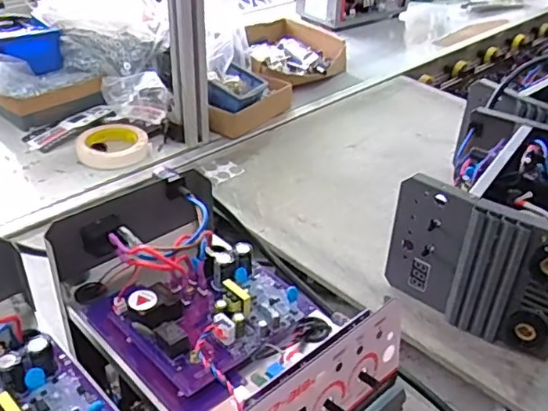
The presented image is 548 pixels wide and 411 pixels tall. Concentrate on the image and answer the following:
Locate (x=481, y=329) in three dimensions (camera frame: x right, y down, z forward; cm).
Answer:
(21.8, 13.0, 60.5)

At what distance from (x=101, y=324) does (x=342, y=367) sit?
189 mm

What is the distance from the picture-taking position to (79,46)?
0.974 metres

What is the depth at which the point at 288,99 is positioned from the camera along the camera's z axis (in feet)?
3.383

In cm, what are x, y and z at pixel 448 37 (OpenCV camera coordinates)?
(41.7, -40.1, 138.4)

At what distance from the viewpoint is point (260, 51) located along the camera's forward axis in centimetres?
123.5

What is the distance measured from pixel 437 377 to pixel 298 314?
11.58 inches

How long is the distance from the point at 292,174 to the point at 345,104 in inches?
10.16

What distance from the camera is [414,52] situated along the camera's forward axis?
1.452 meters

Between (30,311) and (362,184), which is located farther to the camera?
(362,184)

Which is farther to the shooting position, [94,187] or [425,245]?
[94,187]

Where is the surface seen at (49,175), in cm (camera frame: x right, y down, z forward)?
(-32.4, -4.3, 83.0)

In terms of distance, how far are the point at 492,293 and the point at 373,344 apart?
253 mm

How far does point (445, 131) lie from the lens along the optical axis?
966 millimetres

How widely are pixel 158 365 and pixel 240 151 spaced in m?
0.554

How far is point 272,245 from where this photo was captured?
72.7cm

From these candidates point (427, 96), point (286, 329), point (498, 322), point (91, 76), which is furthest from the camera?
point (427, 96)

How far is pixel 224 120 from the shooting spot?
0.918 meters

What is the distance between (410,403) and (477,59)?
3.496 ft

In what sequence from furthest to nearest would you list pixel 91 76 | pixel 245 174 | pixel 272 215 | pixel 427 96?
1. pixel 427 96
2. pixel 91 76
3. pixel 245 174
4. pixel 272 215

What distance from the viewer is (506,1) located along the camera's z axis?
1.568 meters

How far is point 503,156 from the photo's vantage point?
2.105 feet

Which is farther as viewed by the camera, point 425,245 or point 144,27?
point 144,27
